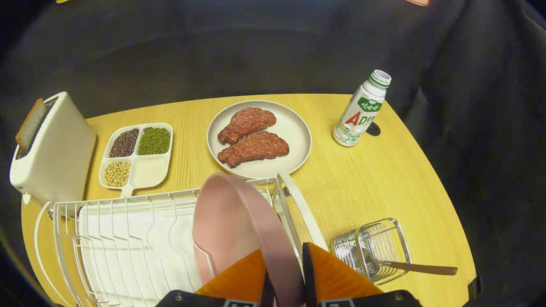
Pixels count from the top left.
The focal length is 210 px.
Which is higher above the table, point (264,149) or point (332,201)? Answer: Point (264,149)
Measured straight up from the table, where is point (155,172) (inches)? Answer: 0.7 inches
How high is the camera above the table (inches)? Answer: 13.0 inches
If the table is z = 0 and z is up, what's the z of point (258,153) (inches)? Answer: 0.9 inches
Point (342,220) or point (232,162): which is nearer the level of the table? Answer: Point (342,220)
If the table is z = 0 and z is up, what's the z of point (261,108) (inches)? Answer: 0.9 inches
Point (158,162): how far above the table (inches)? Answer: 0.8 inches
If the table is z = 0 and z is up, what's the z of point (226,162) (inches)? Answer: 0.7 inches
